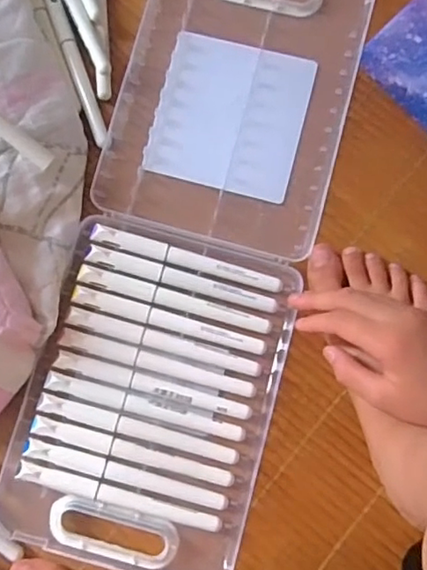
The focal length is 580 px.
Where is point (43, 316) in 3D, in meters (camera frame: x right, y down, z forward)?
(-0.108, 0.020, 0.361)

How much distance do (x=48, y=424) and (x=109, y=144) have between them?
0.195 metres

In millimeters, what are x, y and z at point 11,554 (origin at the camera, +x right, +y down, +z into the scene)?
(-133, 177, 371)

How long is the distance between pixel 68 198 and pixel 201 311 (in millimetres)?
118

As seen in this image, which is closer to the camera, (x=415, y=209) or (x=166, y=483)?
(x=166, y=483)

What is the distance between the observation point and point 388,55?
1.281ft

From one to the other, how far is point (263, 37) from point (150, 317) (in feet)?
0.723

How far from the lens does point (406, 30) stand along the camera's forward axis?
390 mm

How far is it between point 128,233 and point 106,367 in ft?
0.297

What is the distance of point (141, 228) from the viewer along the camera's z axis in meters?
0.394

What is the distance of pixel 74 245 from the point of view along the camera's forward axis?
0.389 m

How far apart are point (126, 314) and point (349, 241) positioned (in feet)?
0.532

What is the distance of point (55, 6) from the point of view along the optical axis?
41.8 centimetres

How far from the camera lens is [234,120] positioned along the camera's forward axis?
41.8cm

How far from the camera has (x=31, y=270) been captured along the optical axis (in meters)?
0.368

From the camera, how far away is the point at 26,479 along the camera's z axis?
35.5 centimetres

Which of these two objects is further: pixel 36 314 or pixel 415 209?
pixel 415 209

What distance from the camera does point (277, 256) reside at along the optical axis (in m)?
0.394

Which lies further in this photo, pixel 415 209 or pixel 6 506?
pixel 415 209

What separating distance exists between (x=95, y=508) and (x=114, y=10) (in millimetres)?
352

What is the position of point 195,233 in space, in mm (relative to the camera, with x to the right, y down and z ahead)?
(-12, -36, 401)
